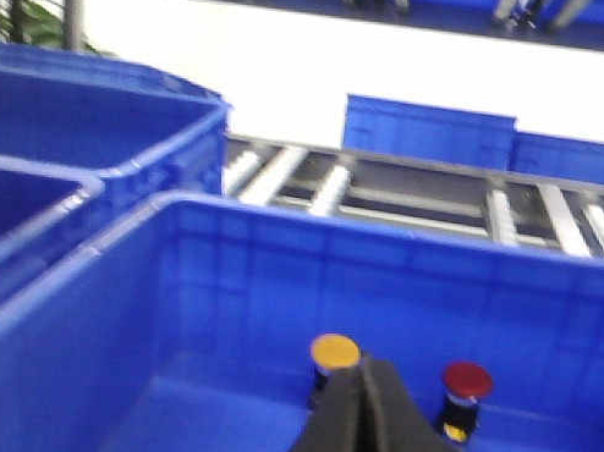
How far does the camera sit from the yellow button at pixel column 334, row 351 in cm?
47cm

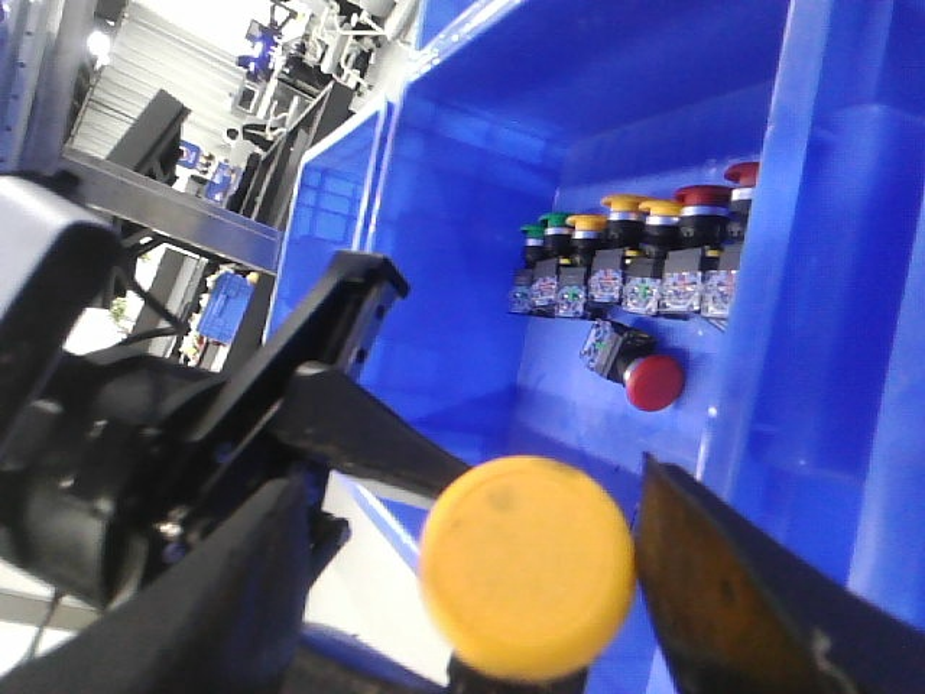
How far does the camera sit from the yellow button at pixel column 528, row 577 in cm?
11cm

